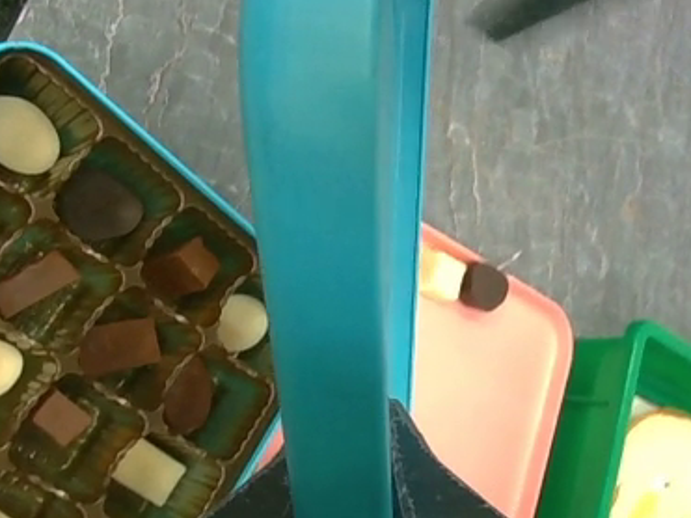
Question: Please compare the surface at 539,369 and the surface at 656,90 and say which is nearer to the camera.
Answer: surface at 539,369

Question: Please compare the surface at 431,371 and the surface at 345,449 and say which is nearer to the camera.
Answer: surface at 345,449

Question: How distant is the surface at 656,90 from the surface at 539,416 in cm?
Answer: 30.4

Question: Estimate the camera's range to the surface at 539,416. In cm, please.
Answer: 50.4

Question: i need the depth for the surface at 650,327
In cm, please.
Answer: 48.8

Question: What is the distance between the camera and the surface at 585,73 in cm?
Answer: 56.1

